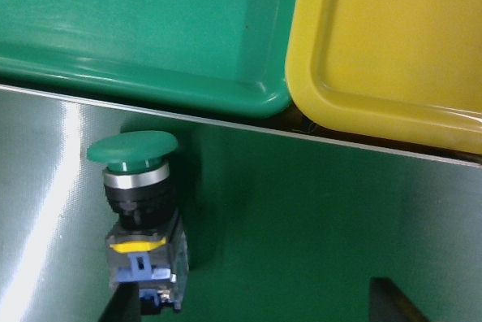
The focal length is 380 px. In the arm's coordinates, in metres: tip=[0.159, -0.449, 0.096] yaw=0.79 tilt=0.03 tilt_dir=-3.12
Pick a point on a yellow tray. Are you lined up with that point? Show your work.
Yellow tray: at (383, 63)
Going straight down, the gripper lands at: (248, 260)
Error right in the picture ≈ 0.090 m
Error up in the picture ≈ 0.106 m
Picture right, in the arm's axes = (cos(yaw), sin(yaw)) = (cos(0.79), sin(0.79)) = (0.704, 0.710)
Picture up, in the arm's axes = (-sin(yaw), cos(yaw)) = (-0.710, 0.704)
Move = error right · picture right + error up · picture up = 0.090 · (0.704, 0.710) + 0.106 · (-0.710, 0.704) = (-0.012, 0.139) m
New position = tip + move = (0.159, -0.449) + (-0.012, 0.139) = (0.147, -0.310) m
Distance to move = √((-0.012)² + 0.139²) = 0.140 m
Lined up (within 0.02 m)? 0.140 ≥ 0.02, so no
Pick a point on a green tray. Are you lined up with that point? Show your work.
Green tray: at (183, 32)
Going straight down, the gripper lands at: (248, 260)
Error right in the picture ≈ -0.038 m
Error up in the picture ≈ 0.128 m
Picture right, in the arm's axes = (cos(yaw), sin(yaw)) = (cos(0.79), sin(0.79)) = (0.704, 0.710)
Picture up, in the arm's axes = (-sin(yaw), cos(yaw)) = (-0.710, 0.704)
Move = error right · picture right + error up · picture up = -0.038 · (0.704, 0.710) + 0.128 · (-0.710, 0.704) = (-0.118, 0.063) m
New position = tip + move = (0.159, -0.449) + (-0.118, 0.063) = (0.041, -0.386) m
Distance to move = √((-0.118)² + 0.063²) = 0.134 m
Lined up (within 0.02 m)? 0.134 ≥ 0.02, so no
